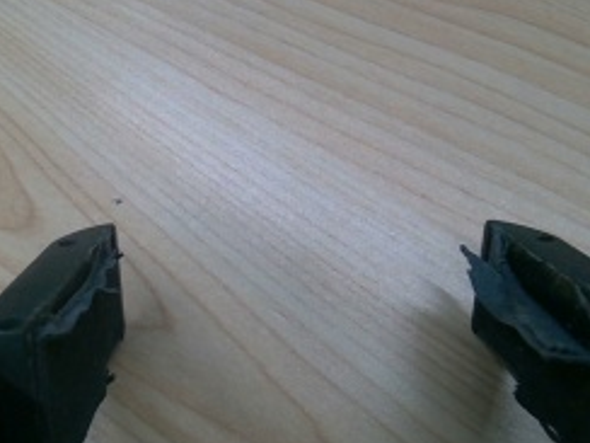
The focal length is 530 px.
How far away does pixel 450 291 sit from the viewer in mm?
113

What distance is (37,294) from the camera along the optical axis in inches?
2.57

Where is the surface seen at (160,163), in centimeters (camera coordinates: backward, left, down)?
(-12.4, 3.2, -1.4)

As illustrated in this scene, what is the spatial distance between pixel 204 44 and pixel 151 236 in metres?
0.06

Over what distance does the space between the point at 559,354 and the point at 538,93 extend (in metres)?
0.09

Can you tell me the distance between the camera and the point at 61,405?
0.209 ft

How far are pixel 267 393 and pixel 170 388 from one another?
0.060 feet

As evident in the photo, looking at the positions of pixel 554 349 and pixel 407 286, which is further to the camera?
pixel 407 286

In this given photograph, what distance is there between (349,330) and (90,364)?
53 mm

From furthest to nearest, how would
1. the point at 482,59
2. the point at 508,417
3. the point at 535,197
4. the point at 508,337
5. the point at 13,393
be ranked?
the point at 482,59 → the point at 535,197 → the point at 508,417 → the point at 508,337 → the point at 13,393

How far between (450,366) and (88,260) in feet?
0.23

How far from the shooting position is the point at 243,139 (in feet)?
0.42

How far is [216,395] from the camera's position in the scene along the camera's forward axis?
99mm

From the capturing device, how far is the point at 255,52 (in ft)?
0.47

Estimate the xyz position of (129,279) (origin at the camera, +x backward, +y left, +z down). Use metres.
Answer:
(-0.109, 0.035, 0.012)

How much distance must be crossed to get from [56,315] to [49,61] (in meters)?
0.10

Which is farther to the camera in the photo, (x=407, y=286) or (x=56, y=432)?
(x=407, y=286)

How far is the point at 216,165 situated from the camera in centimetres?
12.4

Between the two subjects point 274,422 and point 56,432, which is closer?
point 56,432

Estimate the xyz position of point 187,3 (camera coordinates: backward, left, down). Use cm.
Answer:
(-15.1, 3.2, -6.4)

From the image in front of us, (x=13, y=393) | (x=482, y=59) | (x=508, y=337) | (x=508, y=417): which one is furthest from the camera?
(x=482, y=59)

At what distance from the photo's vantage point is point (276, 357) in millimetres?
104

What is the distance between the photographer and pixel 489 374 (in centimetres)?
10.6
